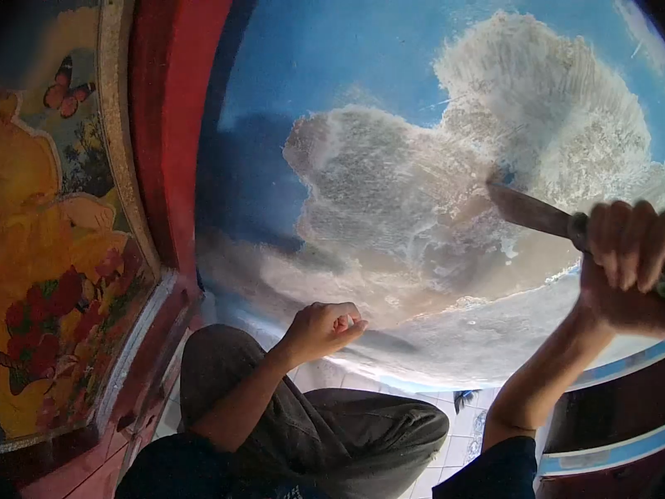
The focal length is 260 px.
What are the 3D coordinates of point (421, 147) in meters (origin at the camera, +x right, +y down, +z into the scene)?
(0.076, -0.087, 0.198)

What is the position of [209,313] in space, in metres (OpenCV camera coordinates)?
(-0.464, 0.241, 0.865)

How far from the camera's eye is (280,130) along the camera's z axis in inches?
8.99

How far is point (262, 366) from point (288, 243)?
0.608 feet

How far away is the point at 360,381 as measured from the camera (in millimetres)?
1006

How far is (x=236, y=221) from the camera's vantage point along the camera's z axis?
1.282ft

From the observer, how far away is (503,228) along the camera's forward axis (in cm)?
22.8

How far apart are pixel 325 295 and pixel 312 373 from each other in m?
0.595

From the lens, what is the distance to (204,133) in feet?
0.834

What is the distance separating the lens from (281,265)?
0.461 m

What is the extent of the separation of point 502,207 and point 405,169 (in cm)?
10.0

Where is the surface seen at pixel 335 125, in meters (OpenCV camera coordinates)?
(0.003, -0.110, 0.208)

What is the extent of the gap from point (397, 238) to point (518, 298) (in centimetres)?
22.3

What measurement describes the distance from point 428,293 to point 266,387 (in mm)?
274

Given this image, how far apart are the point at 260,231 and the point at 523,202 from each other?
1.153ft

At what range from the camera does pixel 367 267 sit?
1.210ft

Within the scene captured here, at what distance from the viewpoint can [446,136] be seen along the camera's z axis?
18.0 cm

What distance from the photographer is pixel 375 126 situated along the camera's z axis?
198 mm
